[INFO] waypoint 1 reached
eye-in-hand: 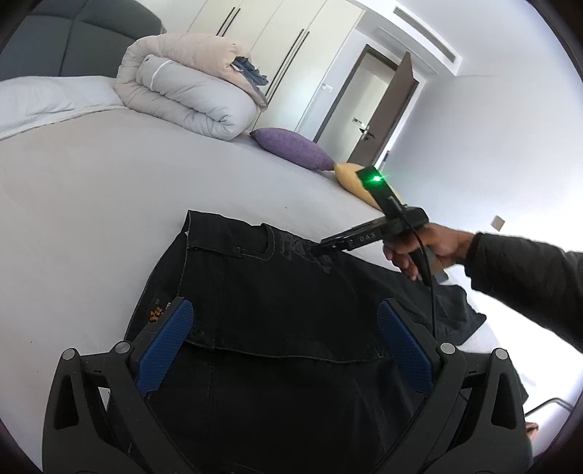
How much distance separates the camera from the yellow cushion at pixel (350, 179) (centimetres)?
98.6 cm

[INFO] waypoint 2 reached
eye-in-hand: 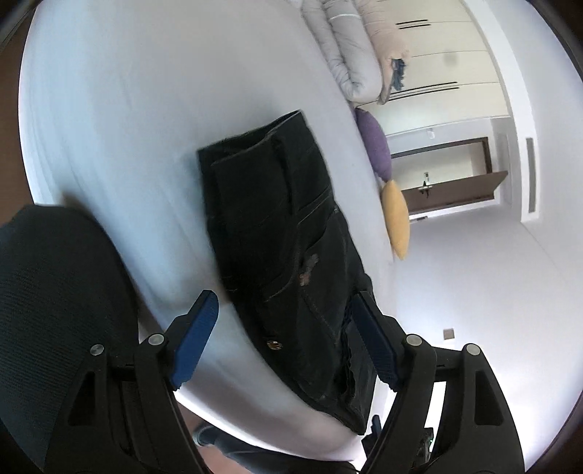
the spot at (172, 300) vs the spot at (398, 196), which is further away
The spot at (398, 196)

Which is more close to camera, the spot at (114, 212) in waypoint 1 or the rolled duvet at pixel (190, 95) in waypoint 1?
The spot at (114, 212) in waypoint 1

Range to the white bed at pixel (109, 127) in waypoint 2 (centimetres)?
9.2 cm

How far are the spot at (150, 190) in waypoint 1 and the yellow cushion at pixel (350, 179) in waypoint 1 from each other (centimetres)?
87.8 cm

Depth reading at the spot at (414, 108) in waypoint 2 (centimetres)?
216.0 cm

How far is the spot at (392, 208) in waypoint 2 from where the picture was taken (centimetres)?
108.9 cm

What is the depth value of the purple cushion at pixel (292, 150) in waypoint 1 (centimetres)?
101.3 cm

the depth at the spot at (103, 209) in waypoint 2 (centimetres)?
9.1 cm

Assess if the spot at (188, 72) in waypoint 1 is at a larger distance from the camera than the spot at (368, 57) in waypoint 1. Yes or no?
No

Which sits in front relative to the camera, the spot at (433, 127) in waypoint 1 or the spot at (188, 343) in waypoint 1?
The spot at (188, 343) in waypoint 1

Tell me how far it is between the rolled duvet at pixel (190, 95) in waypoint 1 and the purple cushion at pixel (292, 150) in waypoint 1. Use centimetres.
53.7 cm

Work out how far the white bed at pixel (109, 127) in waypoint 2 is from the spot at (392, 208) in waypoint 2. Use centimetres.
119.5 cm

